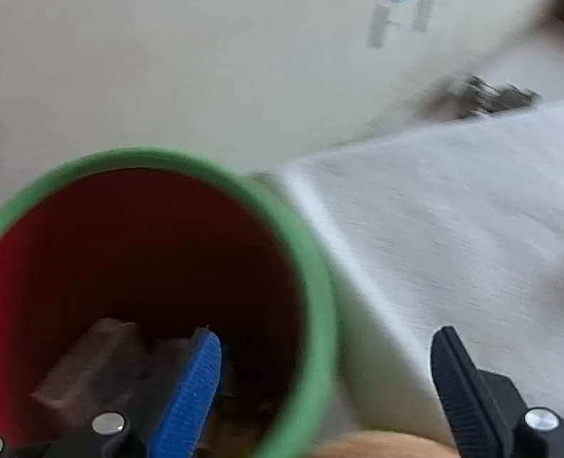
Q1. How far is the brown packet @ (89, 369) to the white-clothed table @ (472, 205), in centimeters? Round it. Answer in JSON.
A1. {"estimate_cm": 33}

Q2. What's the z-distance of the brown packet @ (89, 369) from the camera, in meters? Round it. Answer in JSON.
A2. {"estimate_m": 0.31}

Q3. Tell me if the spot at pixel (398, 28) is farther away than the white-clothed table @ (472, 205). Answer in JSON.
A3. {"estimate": true}

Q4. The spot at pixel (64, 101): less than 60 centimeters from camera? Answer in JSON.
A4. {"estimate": true}

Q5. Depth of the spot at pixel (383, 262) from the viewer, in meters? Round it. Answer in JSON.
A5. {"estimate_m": 0.27}

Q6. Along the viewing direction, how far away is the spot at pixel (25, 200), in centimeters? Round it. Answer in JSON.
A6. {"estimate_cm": 26}

